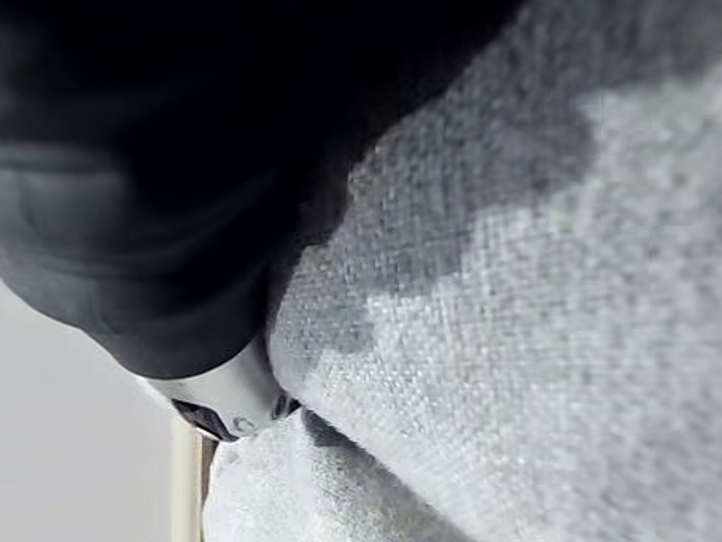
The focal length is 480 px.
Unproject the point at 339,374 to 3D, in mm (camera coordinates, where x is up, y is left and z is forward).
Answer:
(-16, 3, 75)

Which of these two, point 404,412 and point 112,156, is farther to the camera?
point 404,412

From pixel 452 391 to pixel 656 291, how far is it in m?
0.03

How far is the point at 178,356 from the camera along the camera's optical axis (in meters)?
0.08

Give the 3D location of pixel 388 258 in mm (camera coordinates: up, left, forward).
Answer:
(2, -4, 70)

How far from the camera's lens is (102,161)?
0.172 feet

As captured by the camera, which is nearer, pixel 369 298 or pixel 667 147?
pixel 667 147

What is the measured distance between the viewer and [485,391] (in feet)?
0.21

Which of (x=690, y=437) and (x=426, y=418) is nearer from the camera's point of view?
(x=690, y=437)

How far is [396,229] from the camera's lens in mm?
68

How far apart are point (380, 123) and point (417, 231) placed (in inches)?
0.58

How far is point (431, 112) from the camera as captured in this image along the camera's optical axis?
0.06m

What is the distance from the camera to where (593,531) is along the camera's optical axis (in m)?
0.06

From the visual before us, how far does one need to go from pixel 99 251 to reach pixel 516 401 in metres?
0.06

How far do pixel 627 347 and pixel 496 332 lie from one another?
14 mm

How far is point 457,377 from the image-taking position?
6.7 centimetres

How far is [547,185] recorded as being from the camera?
55mm

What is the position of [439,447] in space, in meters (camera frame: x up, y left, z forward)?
(-0.027, -0.012, 0.071)

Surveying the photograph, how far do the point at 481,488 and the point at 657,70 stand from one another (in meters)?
0.06

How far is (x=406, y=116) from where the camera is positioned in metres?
0.06

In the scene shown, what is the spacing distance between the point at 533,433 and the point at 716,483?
19mm
